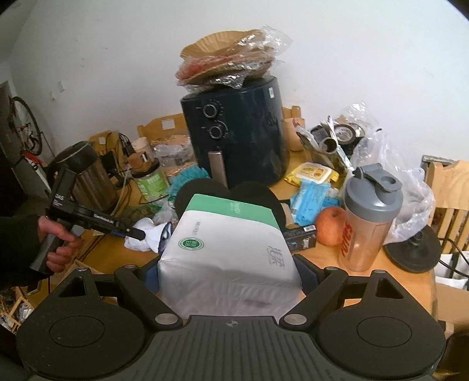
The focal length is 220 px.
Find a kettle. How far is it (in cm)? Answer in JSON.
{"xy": [93, 191], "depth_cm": 60.3}
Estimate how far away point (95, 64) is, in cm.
86.4
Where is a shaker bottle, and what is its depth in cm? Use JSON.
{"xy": [373, 193], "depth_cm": 23.5}
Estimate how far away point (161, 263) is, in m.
0.111
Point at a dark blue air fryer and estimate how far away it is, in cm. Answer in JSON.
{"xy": [232, 122], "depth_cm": 46.3}
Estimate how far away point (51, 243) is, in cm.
25.6
